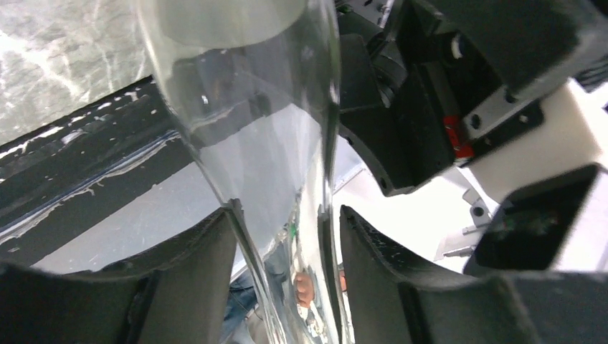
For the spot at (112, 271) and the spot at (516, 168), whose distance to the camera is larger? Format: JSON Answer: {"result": "spot at (516, 168)"}
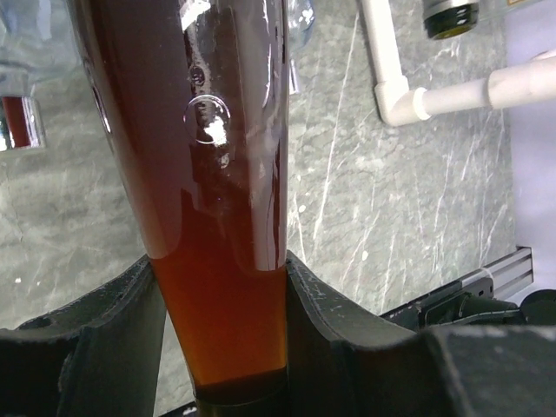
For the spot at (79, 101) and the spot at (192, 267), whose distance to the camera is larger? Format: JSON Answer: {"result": "spot at (79, 101)"}
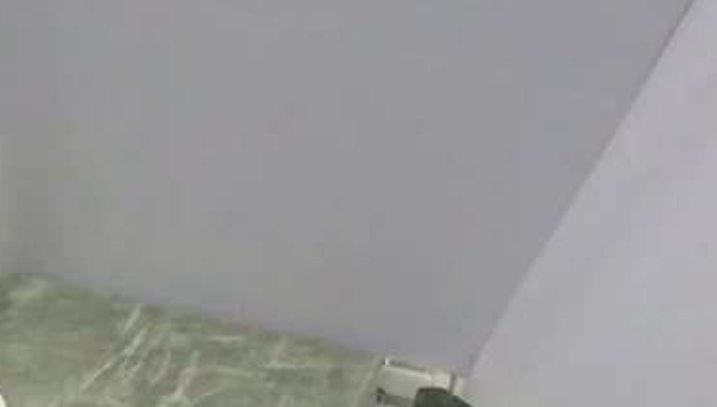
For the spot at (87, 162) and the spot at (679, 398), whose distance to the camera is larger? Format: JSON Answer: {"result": "spot at (87, 162)"}
